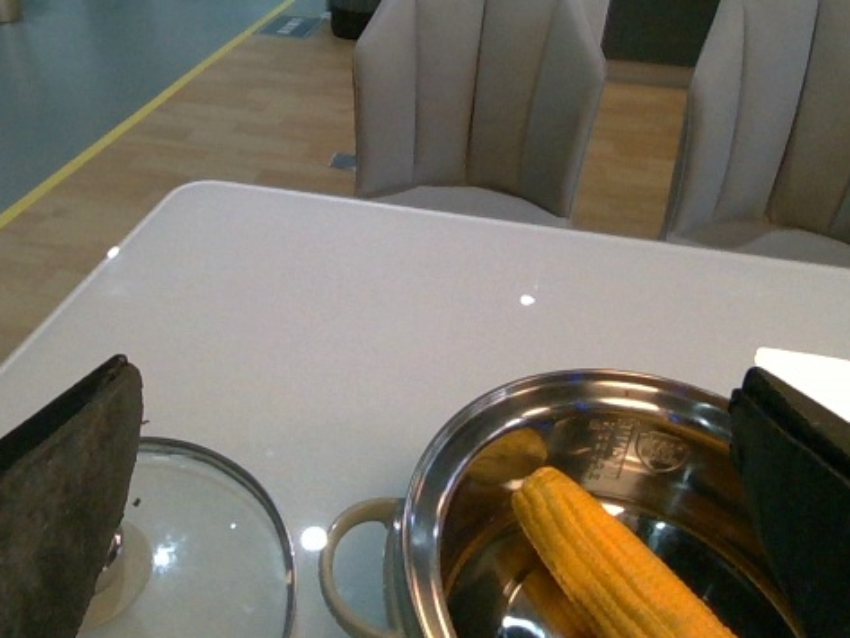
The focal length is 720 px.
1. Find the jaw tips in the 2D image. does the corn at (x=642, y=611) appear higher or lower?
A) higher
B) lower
B
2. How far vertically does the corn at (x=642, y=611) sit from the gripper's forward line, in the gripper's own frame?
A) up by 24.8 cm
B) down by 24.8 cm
B
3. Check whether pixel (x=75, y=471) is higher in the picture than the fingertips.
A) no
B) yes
A
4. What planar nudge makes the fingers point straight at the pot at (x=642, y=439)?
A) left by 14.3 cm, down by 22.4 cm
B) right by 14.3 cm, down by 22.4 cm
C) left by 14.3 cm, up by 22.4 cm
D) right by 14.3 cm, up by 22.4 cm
B
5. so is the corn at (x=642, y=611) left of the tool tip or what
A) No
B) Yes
A
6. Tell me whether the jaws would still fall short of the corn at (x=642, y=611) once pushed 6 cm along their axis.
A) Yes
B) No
A
